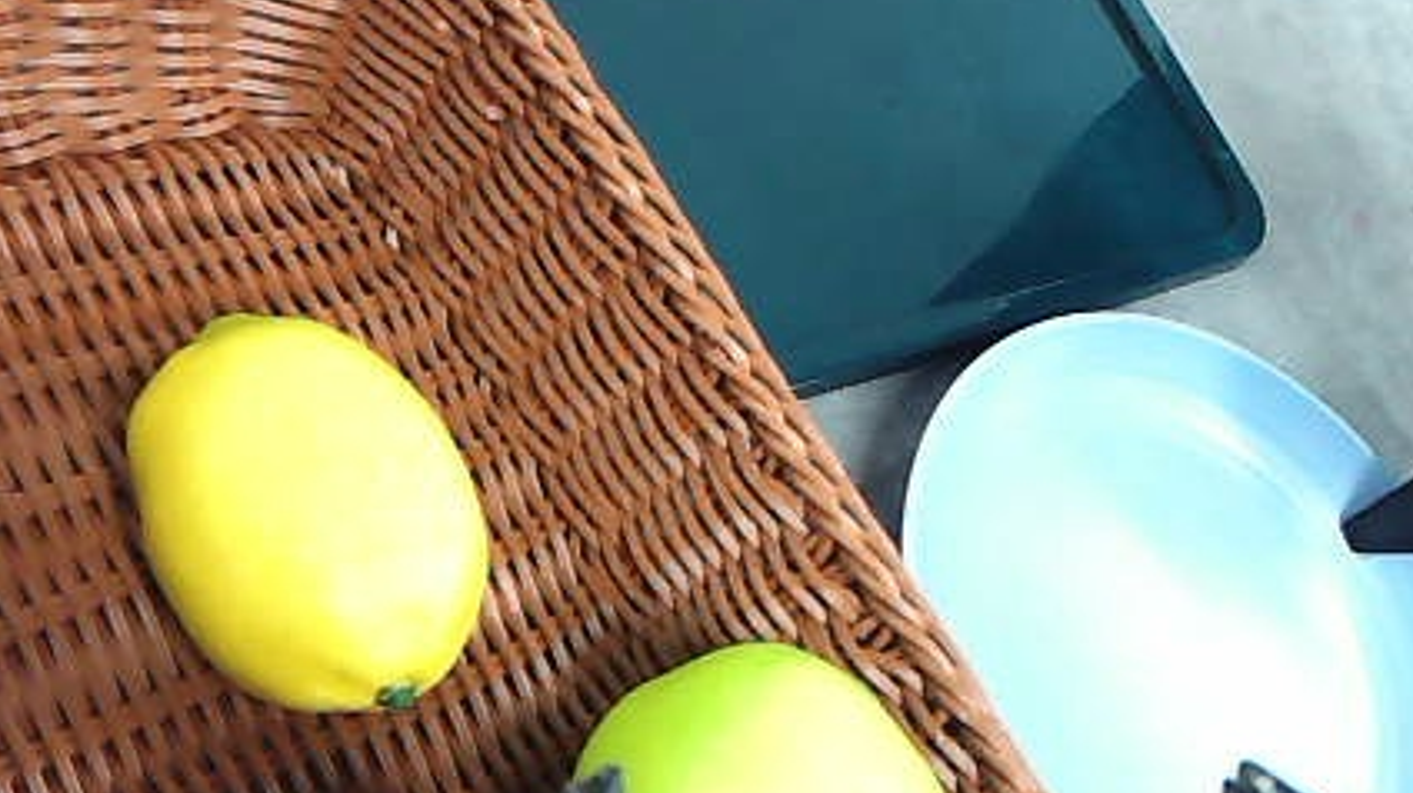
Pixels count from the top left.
check: width of the lemon < 10 cm? Yes or no?
Answer: Yes.
The black tray or the lemon, which one's closer? Use a full sentence.
Answer: Comparing the lemon and the black tray, the smaller distance from the camera belongs to the lemon.
Let me check the distance from the lemon near (308,514) to the basket near (841,561). Use a full sentence.
Answer: The distance from the lemon to the basket is 10.4 cm.
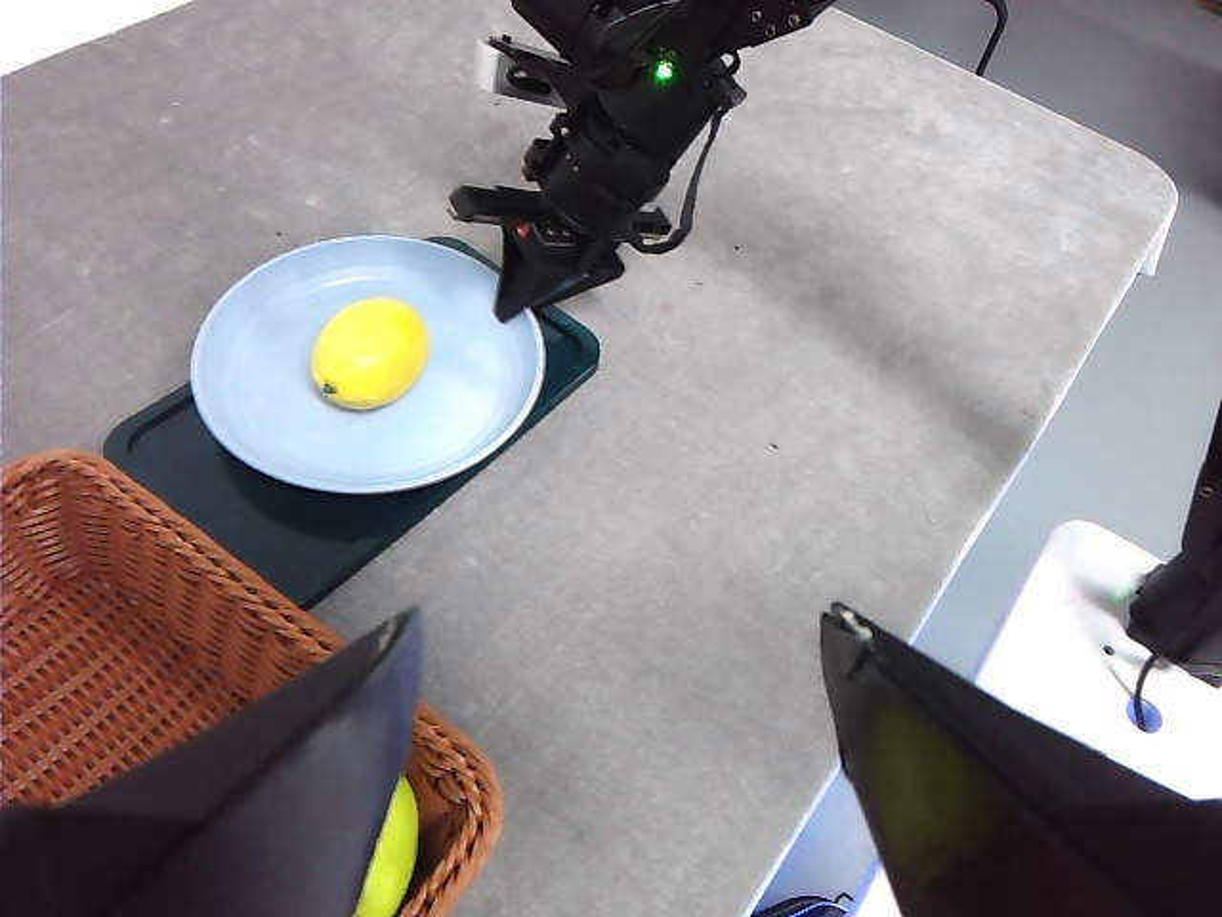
check: width of the yellow lemon < 12 cm? Yes or no?
Answer: Yes.
Let me check the distance from the blue plate near (461,409) to the yellow lemon near (373,352). Use a full sentence.
Answer: The distance from the blue plate to the yellow lemon is 6.3 cm.
